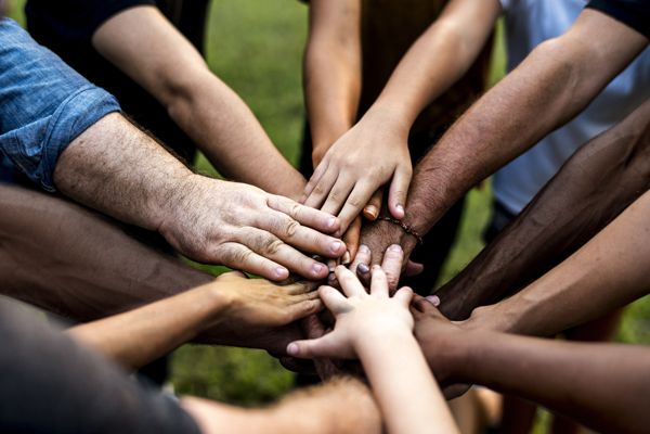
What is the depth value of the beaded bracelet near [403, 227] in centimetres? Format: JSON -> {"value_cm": 73.0}
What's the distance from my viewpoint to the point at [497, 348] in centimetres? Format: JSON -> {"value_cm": 55.3}
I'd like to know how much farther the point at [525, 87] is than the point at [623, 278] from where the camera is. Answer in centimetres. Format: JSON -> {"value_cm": 16.4}
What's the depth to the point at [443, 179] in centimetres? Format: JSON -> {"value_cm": 76.2}
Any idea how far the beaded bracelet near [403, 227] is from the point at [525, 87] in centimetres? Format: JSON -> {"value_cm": 22.3}
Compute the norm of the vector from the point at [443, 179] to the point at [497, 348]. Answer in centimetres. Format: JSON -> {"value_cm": 26.1}
